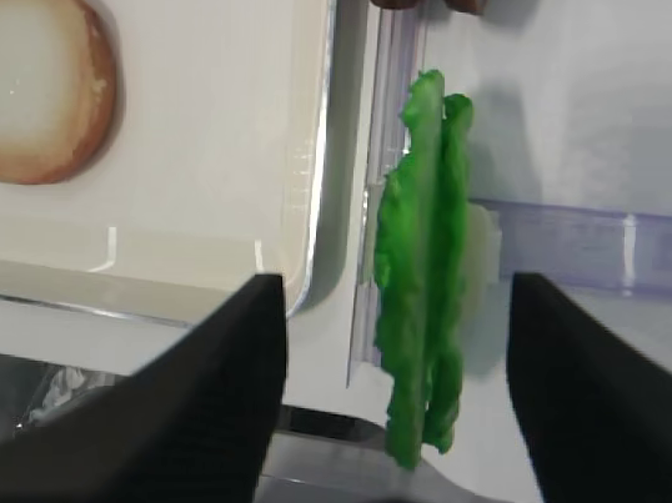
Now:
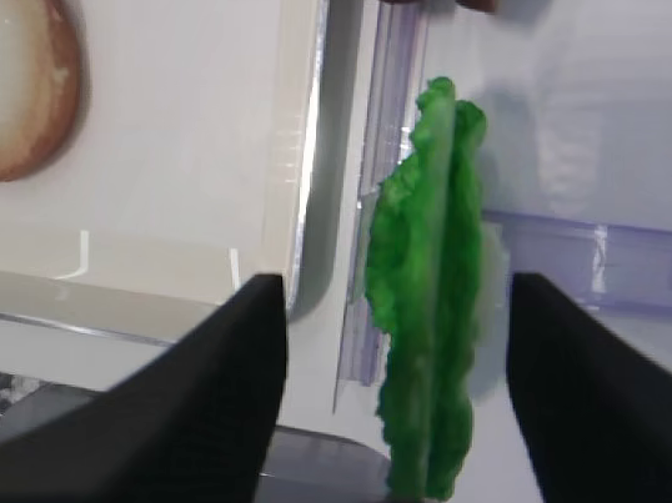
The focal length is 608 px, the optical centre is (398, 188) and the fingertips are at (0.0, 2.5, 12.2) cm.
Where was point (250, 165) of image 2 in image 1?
[268, 162]
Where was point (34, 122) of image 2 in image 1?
[76, 128]
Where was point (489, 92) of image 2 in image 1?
[483, 92]
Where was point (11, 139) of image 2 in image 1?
[56, 144]
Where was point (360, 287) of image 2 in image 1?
[369, 272]
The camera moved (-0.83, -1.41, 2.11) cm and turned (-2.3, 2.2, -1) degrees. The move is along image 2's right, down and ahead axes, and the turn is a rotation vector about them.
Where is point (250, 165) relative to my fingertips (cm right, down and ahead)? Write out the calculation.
Same point in image 1: (268, 162)
Lens distortion: small
Corrected for the turn = (268, 162) rotated by (2.3, -2.2, 1) degrees = (244, 135)
Disparity in y = 135 − 165 = -30 px
Pixels from centre = 135 − 188 = -53 px
Depth = (focal length × move down − pixels from centre × move ahead) ÷ disparity = (608 × (-1.41) − (-53) × 2.11) ÷ (-30) = (-857.28 − (-111.83)) ÷ (-30) = -745.45 ÷ (-30) = 24.8 cm
Right of the camera = (x − centre x) × depth ÷ focal length = (250 − 398) × 24.8 ÷ 608 = -6.0 cm
Down from the camera = (y − centre y) × depth ÷ focal length = (165 − 188) × 24.8 ÷ 608 = -0.9 cm
Offset = (right, down, depth) − fingertips = (-6.0, -0.9, 24.8) − (0.0, 2.5, 12.2) = (-6.0, -3.4, 12.6) cm
Between the fingers? no
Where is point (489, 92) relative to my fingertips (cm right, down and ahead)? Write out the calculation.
Same point in image 1: (483, 92)
Lens distortion: small
Corrected for the turn = (483, 92) rotated by (2.3, -2.2, 1) degrees = (462, 69)
Disparity in x = 462 − 489 = -27 px
Pixels from centre = 462 − 398 = 64 px
Depth = (focal length × move right − pixels from centre × move ahead) ÷ disparity = (608 × (-0.83) − 64 × 2.11) ÷ (-27) = (-504.64 − 135.04) ÷ (-27) = -639.68 ÷ (-27) = 23.7 cm
Right of the camera = (x − centre x) × depth ÷ focal length = (489 − 398) × 23.7 ÷ 608 = 3.5 cm
Down from the camera = (y − centre y) × depth ÷ focal length = (92 − 188) × 23.7 ÷ 608 = -3.7 cm
Offset = (right, down, depth) − fingertips = (3.5, -3.7, 23.7) − (0.0, 2.5, 12.2) = (3.5, -6.2, 11.5) cm
Between the fingers? no
